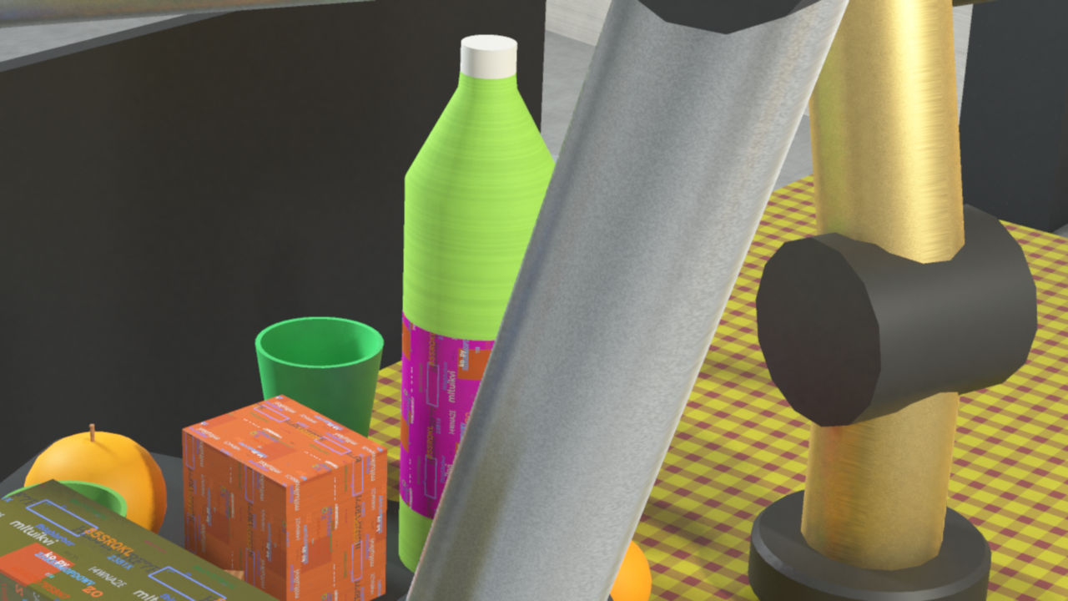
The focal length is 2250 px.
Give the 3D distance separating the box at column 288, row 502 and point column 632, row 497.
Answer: I get 0.43 metres.
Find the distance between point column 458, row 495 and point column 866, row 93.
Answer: Just about 0.45 metres.
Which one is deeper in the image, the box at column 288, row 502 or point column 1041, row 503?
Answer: Point column 1041, row 503, I'd say.
